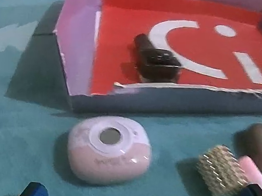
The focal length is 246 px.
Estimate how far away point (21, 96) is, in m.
0.188
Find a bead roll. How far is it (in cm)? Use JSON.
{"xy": [222, 176], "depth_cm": 14.1}
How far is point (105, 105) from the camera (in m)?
0.175
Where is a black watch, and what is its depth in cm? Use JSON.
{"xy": [156, 59], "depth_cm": 20.6}
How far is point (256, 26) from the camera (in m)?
0.360
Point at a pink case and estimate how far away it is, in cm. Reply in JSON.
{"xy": [109, 151], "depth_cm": 13.8}
